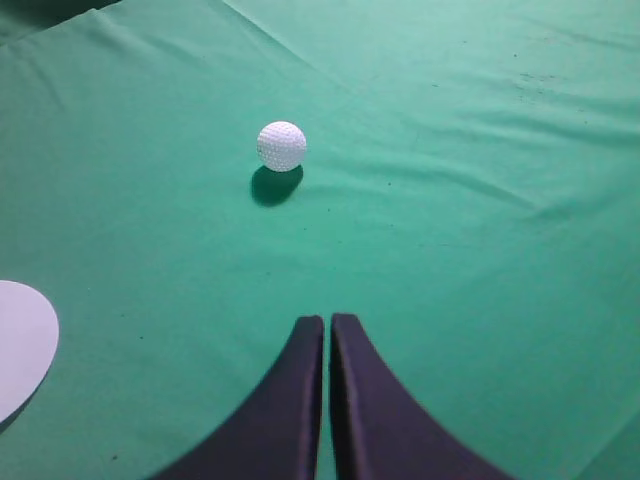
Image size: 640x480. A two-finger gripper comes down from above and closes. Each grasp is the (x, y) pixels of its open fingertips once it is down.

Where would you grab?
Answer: [[237, 175], [333, 149]]

